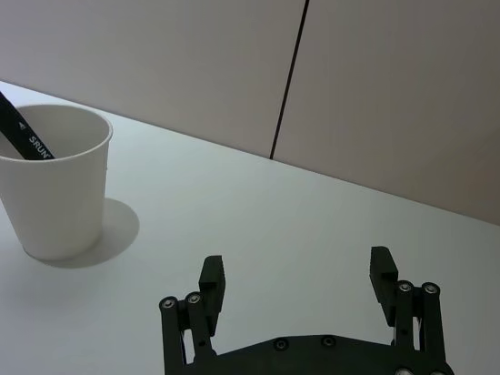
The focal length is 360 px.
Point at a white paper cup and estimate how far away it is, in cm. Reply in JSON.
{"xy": [55, 187], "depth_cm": 25.4}
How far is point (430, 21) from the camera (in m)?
0.38
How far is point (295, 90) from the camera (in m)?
0.46
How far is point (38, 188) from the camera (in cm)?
25.0
